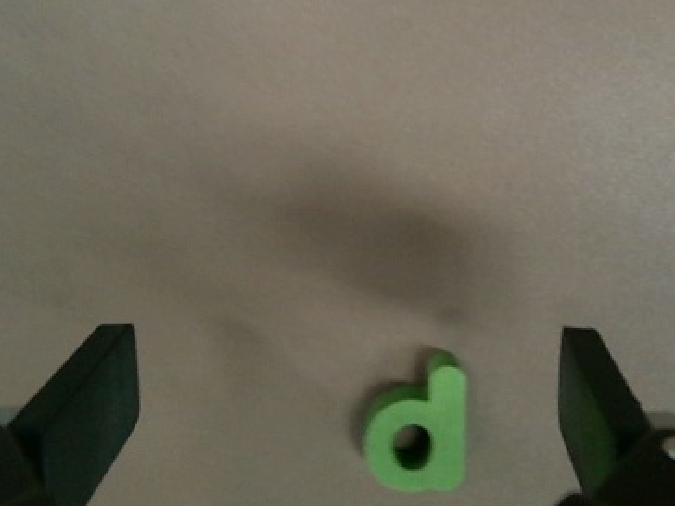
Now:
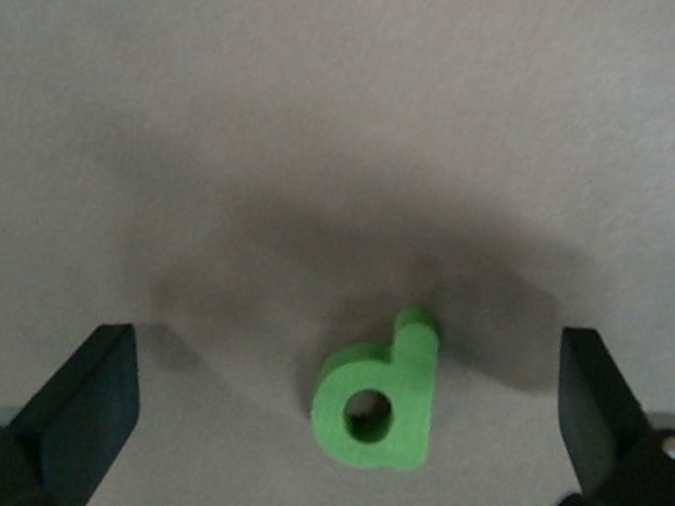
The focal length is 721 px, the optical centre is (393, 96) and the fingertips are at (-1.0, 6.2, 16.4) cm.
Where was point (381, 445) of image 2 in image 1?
[424, 471]
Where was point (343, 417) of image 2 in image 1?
[391, 450]
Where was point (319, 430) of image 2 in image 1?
[371, 463]
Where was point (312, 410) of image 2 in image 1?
[364, 447]
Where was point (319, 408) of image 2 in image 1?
[370, 444]
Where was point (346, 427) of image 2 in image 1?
[394, 458]
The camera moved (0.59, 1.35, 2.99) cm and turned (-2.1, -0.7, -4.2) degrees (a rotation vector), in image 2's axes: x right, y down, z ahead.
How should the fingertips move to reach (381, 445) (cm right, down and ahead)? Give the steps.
Match in image 1: (424, 471)
Lens distortion: small
With the camera's turn undone = (424, 471) rotated by (2.1, 0.7, 4.2) degrees = (406, 440)
Parallax in x = 406 - 381 = 25 px
Pixels from centre = 406 - 393 = 13 px
Depth = (focal length * move right - pixels from centre * move ahead) / parallax = (721 * 0.59 - 13 * 2.99) / 25 = (425.39 - 38.87) / 25 = 386.52 / 25 = 15.5 cm
Right of the camera = (x - centre x) * depth / focal length = (381 - 393) * 15.5 / 721 = -0.3 cm
Down from the camera = (y - centre y) * depth / focal length = (445 - 96) * 15.5 / 721 = 7.5 cm
Offset = (right, down, depth) - fingertips = (-0.3, 7.5, 15.5) - (-1.0, 6.2, 16.4) = (0.7, 1.3, -0.9) cm
Between the fingers? maybe
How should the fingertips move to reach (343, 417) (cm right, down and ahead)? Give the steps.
Match in image 1: (391, 450)
Lens distortion: small
With the camera's turn undone = (391, 450) rotated by (2.1, 0.7, 4.2) degrees = (375, 417)
Parallax in x = 375 - 343 = 32 px
Pixels from centre = 375 - 393 = -18 px
Depth = (focal length * move right - pixels from centre * move ahead) / parallax = (721 * 0.59 - (-18) * 2.99) / 32 = (425.39 - (-53.82)) / 32 = 479.21 / 32 = 15.0 cm
Right of the camera = (x - centre x) * depth / focal length = (343 - 393) * 15.0 / 721 = -1.0 cm
Down from the camera = (y - centre y) * depth / focal length = (417 - 96) * 15.0 / 721 = 6.7 cm
Offset = (right, down, depth) - fingertips = (-1.0, 6.7, 15.0) - (-1.0, 6.2, 16.4) = (0.0, 0.5, -1.4) cm
Between the fingers? yes
